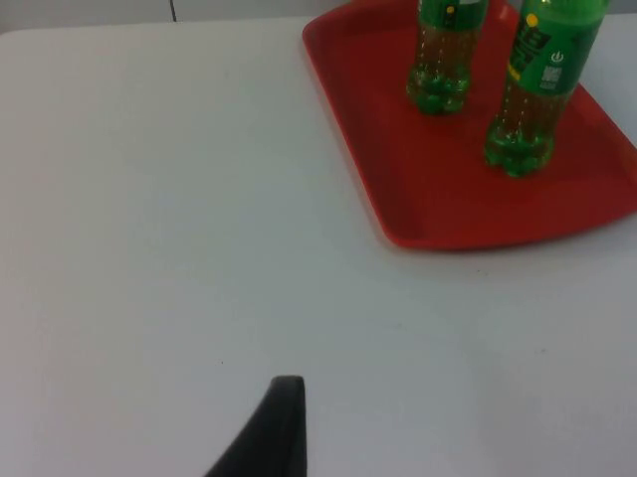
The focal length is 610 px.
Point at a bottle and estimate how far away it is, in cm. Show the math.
Pixel: (555, 34)
Endpoints: (508, 68), (571, 92)
Apparent size = √((571 - 508)² + (92 - 68)²) = 67 px
True size ≈ 5.3 cm
Depth = focal length × true size / apparent size = 610 × 5.3 / 67 = 48.3 cm
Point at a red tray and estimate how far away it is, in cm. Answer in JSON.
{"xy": [436, 198], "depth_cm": 54.2}
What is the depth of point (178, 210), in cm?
53.2
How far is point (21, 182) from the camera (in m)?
0.551
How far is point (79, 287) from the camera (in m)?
0.478
